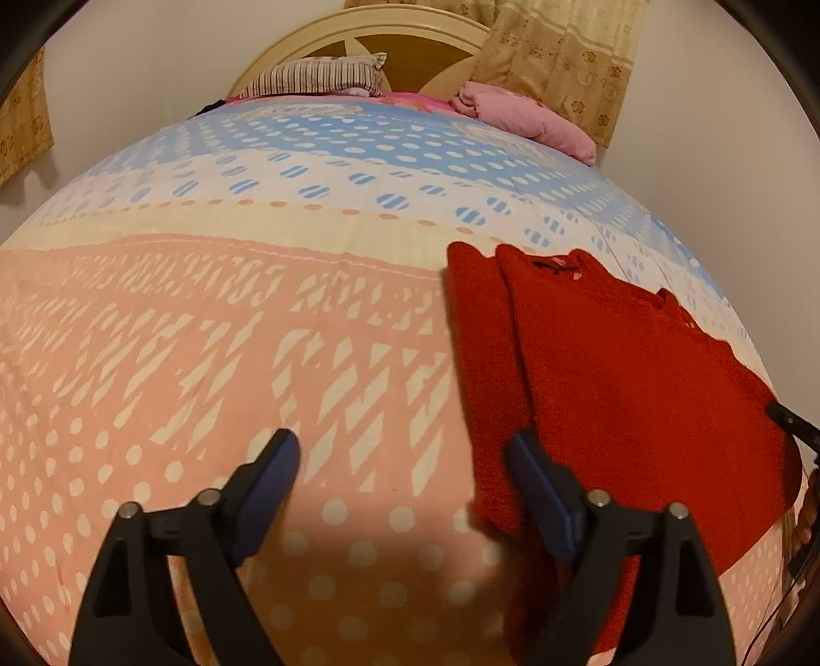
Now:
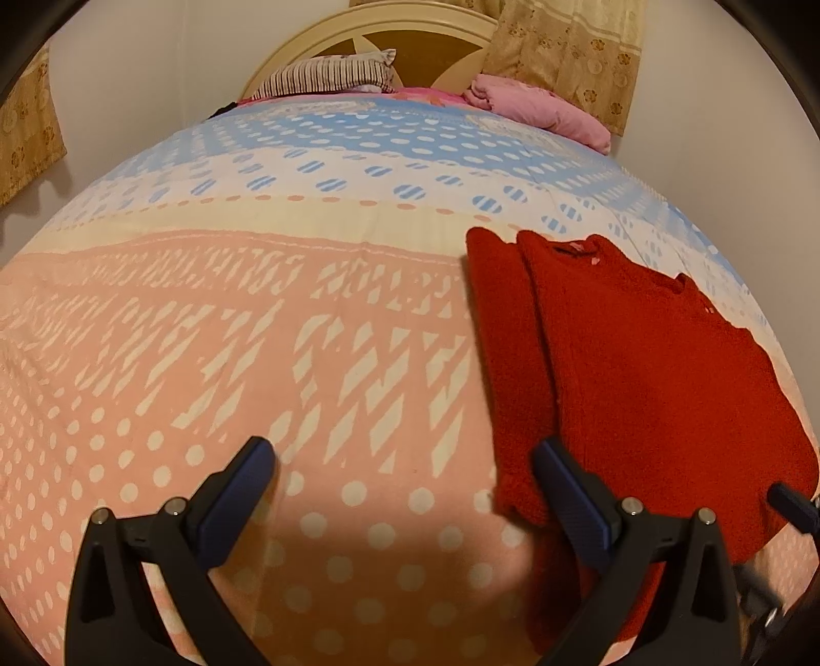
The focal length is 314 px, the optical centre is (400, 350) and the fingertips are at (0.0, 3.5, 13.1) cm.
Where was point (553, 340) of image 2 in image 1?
[531, 358]
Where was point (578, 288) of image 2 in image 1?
[558, 304]
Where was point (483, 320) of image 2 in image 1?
[462, 337]
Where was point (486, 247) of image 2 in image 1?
[466, 262]
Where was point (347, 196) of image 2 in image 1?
[330, 204]
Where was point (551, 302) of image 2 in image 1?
[530, 318]
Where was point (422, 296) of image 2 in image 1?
[402, 312]
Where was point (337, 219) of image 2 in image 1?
[319, 228]
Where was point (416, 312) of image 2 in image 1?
[397, 328]
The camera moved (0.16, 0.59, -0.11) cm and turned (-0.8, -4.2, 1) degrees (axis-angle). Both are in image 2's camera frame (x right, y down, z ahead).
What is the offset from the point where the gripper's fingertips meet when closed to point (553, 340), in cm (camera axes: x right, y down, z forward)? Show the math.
Same point in image 1: (531, 358)
Lens distortion: too large to triangulate
Estimated depth ~ 12.6 cm
Right of the camera ~ 6.7 cm
Down from the camera ~ -0.4 cm
Offset = (right, down, depth) - fingertips = (6.7, -0.4, 12.6) - (0.0, 3.5, 13.1) = (6.7, -3.9, -0.5) cm
Between the fingers? no
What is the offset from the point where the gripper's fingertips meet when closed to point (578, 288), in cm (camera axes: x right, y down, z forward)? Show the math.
Same point in image 1: (558, 304)
Lens distortion: too large to triangulate
Estimated depth ~ 15.4 cm
Right of the camera ~ 10.0 cm
Down from the camera ~ -3.5 cm
Offset = (right, down, depth) - fingertips = (10.0, -3.5, 15.4) - (0.0, 3.5, 13.1) = (10.0, -7.0, 2.3) cm
Between the fingers? no
